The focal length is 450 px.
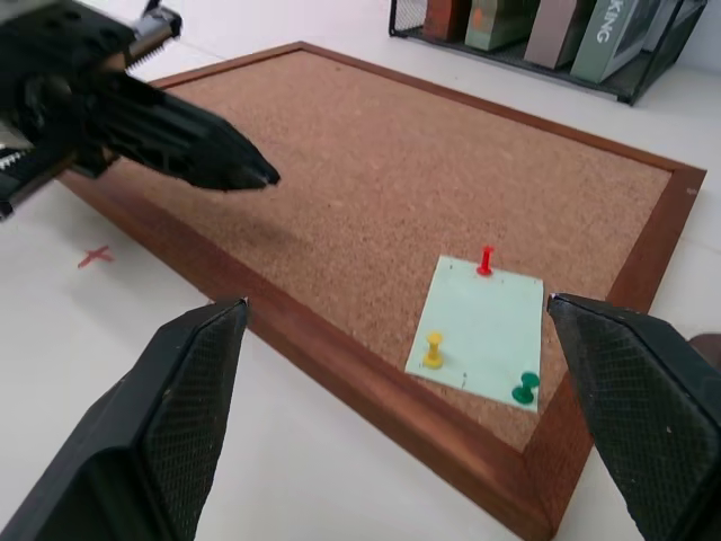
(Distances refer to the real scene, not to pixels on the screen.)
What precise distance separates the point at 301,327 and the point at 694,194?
26.4 centimetres

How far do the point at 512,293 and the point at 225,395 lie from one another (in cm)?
15.3

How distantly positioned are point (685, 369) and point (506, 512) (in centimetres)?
9.3

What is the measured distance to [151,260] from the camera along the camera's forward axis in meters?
0.226

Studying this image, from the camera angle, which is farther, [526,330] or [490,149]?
[490,149]

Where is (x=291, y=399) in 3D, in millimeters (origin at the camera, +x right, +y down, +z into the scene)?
(-25, 50, 172)

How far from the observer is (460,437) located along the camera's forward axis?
148 millimetres

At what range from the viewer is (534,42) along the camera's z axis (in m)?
0.476

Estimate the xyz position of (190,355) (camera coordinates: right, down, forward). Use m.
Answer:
(-0.026, 0.014, 0.071)

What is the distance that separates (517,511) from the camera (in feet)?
0.437

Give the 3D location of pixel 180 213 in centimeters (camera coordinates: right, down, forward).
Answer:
(-9.3, -3.1, 23.6)

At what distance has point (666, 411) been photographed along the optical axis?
65mm

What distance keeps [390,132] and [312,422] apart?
0.226 metres

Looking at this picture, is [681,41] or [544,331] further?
[681,41]

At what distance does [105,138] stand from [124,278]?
2.62 inches

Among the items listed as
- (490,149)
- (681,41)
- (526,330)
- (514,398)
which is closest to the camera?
(514,398)

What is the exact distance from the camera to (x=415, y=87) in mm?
394

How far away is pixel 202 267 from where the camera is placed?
0.204 meters

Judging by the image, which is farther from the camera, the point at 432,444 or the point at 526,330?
the point at 526,330

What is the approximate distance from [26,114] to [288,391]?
0.150 meters

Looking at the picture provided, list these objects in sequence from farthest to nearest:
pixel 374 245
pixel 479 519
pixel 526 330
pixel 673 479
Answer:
pixel 374 245 > pixel 526 330 > pixel 479 519 > pixel 673 479

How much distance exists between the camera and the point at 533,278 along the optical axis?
0.212m

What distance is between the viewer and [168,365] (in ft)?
0.221
